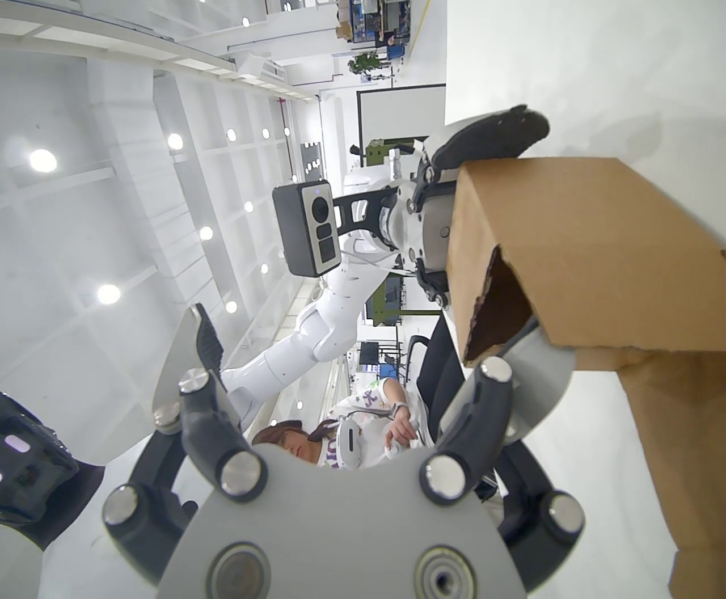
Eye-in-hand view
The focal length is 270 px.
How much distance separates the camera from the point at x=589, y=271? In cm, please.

Around 8.5 cm.

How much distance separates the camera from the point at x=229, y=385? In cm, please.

Around 54.5 cm.

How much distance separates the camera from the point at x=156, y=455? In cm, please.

Around 6.8 cm.

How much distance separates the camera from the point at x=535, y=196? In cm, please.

Around 11.4 cm.

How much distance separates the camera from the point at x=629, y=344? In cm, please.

Around 7.1 cm.

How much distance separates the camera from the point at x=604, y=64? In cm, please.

Around 13.2 cm.

